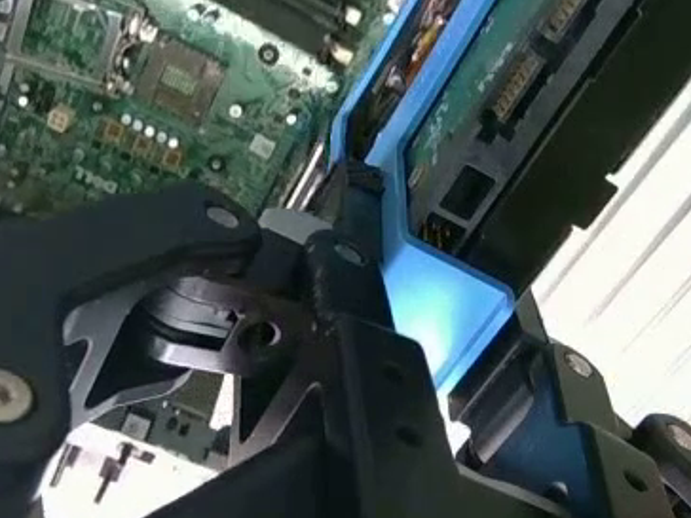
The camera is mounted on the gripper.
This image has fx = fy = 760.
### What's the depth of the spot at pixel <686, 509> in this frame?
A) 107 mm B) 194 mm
A) 107 mm

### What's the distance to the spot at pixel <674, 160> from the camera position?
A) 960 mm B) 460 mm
B) 460 mm

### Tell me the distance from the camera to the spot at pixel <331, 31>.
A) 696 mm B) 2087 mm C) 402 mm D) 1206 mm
C) 402 mm

